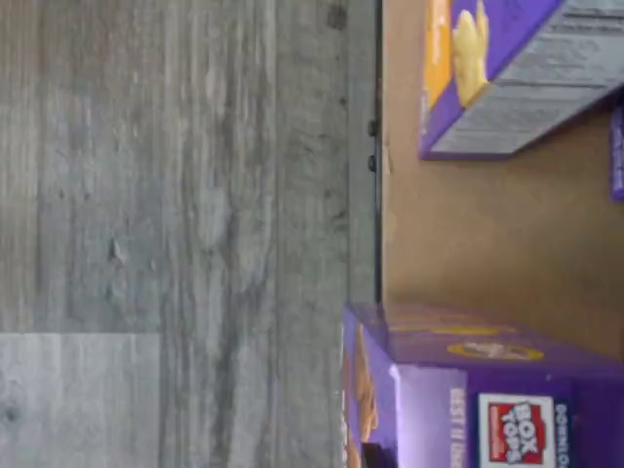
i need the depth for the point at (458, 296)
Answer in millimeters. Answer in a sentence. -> Seen from the camera, the point at (458, 296) lies at a depth of 318 mm.
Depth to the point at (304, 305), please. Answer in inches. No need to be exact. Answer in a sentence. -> Seen from the camera, the point at (304, 305) lies at a depth of 15 in.
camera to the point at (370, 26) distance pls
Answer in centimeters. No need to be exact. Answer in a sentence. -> From the viewpoint of this photo, the point at (370, 26) is 39 cm away.
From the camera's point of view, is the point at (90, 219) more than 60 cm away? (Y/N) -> N
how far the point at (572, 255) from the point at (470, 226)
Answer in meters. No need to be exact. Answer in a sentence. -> The estimated distance from the point at (470, 226) to the point at (572, 255) is 0.06 m.
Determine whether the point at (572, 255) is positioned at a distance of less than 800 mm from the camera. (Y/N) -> Y
